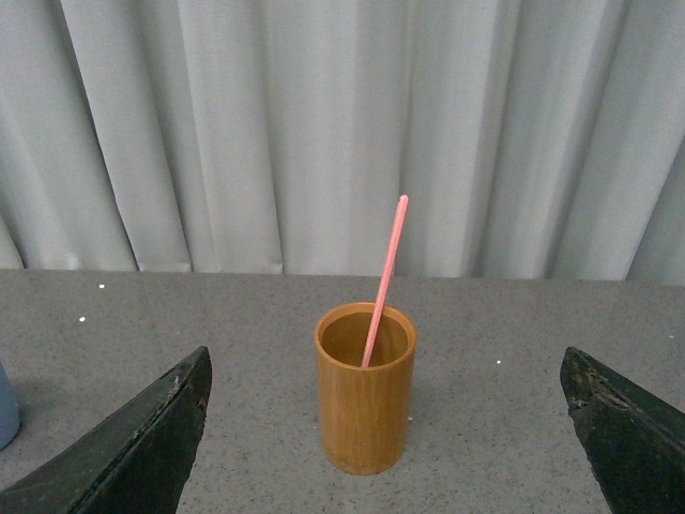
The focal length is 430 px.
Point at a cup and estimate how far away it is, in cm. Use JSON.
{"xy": [362, 401], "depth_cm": 32.4}
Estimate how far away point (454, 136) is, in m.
0.551
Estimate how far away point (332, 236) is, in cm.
62.3
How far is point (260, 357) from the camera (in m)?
0.499
